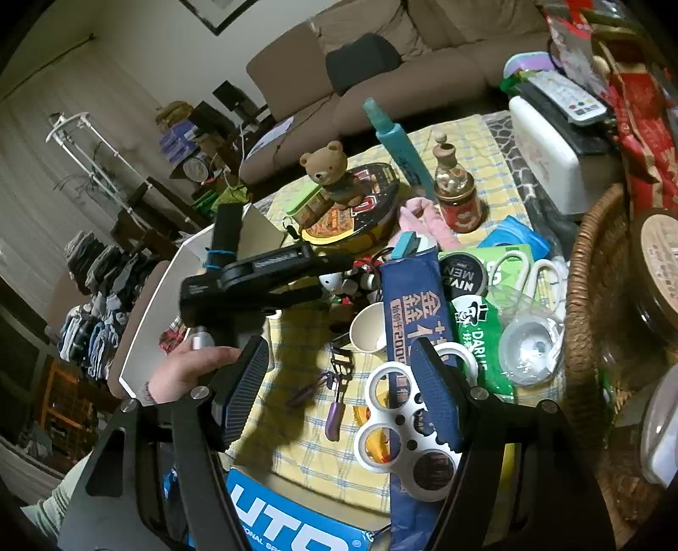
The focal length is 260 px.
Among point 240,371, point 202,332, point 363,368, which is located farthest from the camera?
point 363,368

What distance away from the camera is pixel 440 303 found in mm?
193

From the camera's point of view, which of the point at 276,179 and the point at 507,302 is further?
the point at 276,179

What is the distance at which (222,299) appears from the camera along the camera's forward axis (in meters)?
0.201

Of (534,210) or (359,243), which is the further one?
(359,243)

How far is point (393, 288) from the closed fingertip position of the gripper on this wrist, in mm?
112

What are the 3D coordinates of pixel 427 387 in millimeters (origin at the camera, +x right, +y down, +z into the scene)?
(36, 45, 93)

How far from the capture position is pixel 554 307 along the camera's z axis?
17.6 centimetres

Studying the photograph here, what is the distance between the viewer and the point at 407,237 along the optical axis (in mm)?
267

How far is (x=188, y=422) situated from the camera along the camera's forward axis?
0.199 ft

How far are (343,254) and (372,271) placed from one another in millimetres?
45

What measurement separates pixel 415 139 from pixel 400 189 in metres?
0.177

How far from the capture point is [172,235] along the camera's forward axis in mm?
1534

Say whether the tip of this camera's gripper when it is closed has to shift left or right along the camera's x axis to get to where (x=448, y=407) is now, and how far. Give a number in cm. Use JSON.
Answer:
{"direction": "right", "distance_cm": 3.6}

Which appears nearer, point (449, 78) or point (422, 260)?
point (422, 260)

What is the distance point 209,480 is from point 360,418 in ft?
0.669

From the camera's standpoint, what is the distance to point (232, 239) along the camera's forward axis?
23.3 cm

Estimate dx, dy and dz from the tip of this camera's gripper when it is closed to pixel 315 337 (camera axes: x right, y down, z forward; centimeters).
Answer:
(-2.9, 4.4, 19.3)

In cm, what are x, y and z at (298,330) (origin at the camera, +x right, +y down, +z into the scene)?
(-5.3, 7.7, 34.6)

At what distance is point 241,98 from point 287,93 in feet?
1.507

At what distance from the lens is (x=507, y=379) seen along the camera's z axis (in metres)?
0.149

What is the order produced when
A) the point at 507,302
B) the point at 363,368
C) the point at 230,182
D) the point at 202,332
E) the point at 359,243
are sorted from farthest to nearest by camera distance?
the point at 230,182 > the point at 359,243 > the point at 363,368 > the point at 202,332 > the point at 507,302

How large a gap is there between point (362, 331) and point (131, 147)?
2.272 metres

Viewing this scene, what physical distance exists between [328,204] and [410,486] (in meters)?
0.358

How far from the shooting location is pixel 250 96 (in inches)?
60.86

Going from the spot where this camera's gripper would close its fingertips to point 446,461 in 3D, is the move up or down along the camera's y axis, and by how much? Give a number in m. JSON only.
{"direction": "down", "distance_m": 0.088}

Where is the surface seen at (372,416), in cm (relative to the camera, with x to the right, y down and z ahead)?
(2.6, 10.8, 17.6)
